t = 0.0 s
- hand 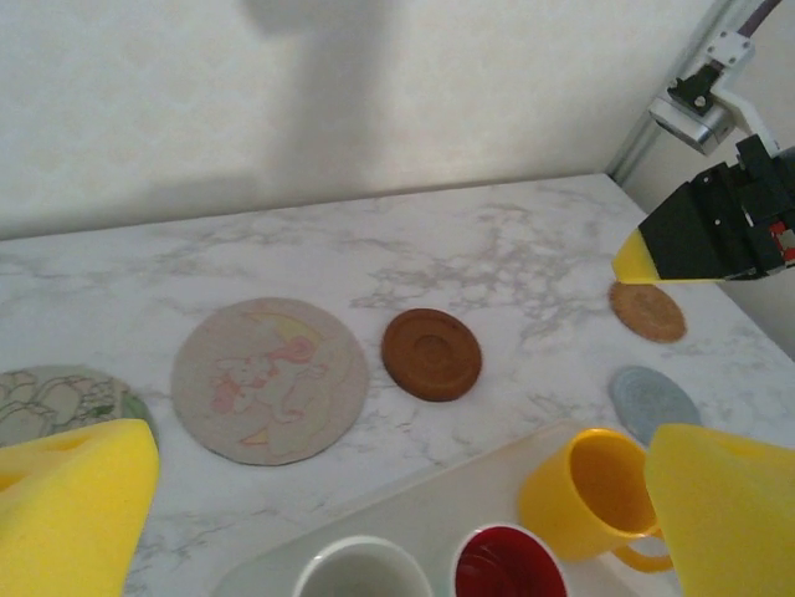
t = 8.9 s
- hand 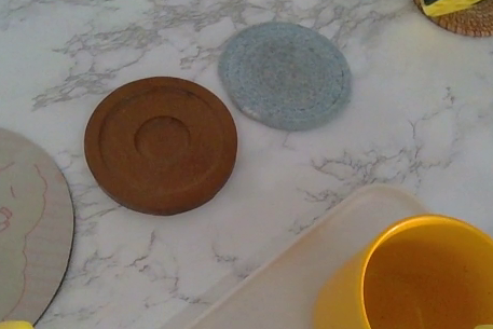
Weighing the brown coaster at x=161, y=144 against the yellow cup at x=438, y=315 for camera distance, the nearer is the yellow cup.
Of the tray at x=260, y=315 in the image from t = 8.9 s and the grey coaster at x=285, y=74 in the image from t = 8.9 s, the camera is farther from the grey coaster.
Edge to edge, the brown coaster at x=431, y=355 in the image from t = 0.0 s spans 108 mm.
